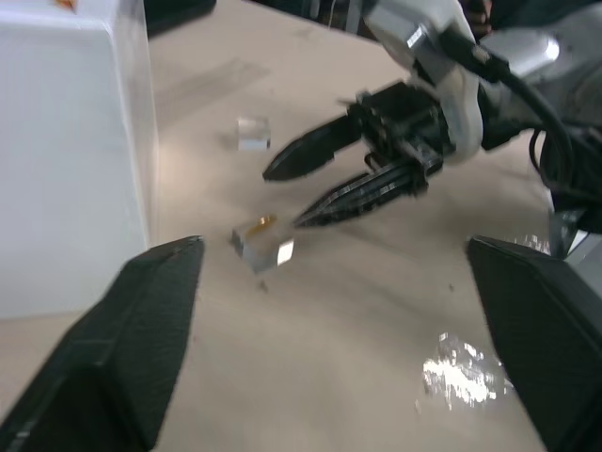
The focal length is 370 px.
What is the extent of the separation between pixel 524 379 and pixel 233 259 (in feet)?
0.574

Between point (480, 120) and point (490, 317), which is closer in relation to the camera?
point (490, 317)

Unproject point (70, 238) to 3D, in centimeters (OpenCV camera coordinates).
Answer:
(-10.1, 0.4, 16.1)

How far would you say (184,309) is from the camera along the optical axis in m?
0.085

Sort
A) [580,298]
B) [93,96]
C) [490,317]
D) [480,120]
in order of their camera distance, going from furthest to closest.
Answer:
[480,120], [93,96], [490,317], [580,298]

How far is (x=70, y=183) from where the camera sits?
140 millimetres

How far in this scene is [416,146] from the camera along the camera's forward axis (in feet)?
0.672

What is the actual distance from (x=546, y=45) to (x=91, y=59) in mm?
235

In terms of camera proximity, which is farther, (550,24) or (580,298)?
(550,24)

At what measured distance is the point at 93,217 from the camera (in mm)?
155

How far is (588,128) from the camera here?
0.222 m

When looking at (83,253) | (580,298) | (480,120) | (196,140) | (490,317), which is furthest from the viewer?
(196,140)

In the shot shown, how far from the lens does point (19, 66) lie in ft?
0.347

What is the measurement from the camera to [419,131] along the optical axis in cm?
20.7

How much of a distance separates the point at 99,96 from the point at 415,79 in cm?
16.3

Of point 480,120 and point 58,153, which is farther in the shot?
point 480,120

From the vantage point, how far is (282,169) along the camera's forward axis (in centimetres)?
22.9

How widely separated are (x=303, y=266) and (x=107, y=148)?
13.2cm

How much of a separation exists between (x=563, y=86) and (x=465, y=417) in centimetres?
19.6

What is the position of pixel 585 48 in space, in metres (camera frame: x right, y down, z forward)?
(0.162, -0.104, 0.212)

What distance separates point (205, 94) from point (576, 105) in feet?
1.015

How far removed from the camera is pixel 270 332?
0.643 feet

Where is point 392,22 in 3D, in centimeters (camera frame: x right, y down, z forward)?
(4.3, -9.9, 17.5)
